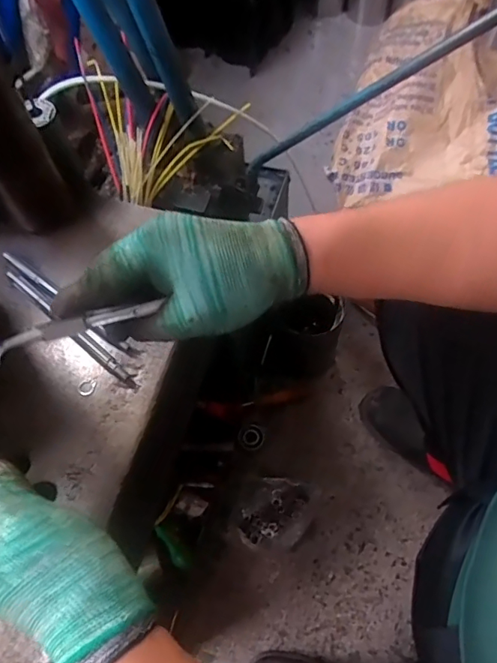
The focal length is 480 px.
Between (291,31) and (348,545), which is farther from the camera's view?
(291,31)

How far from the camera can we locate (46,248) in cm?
51.6

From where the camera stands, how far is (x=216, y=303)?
0.32 meters

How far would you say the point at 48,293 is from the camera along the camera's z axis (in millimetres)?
479

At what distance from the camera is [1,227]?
53.0cm

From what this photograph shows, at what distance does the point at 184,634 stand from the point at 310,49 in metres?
1.44

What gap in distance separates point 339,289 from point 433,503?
0.58m

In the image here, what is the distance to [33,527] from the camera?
24.3 cm

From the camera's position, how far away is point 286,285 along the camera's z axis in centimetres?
33.5

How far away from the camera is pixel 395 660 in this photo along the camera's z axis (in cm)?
65.8

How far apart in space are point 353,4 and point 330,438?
1.26 m

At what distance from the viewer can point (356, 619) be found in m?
0.69

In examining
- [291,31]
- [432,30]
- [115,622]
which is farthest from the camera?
[291,31]

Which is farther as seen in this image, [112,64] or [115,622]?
[112,64]

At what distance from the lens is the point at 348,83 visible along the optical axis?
136.6 centimetres

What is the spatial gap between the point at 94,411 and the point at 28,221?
0.709 ft

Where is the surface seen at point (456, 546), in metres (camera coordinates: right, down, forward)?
(0.178, 0.186, 0.378)

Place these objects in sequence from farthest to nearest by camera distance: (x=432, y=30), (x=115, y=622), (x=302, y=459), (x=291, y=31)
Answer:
(x=291, y=31) > (x=432, y=30) > (x=302, y=459) > (x=115, y=622)

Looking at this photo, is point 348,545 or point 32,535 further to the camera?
point 348,545

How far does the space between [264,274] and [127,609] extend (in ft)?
0.70

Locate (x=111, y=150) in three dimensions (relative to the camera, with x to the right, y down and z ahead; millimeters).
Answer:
(-165, -214, 655)

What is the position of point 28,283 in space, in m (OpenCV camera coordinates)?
(-0.204, -0.037, 0.485)

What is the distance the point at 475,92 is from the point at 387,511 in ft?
2.32
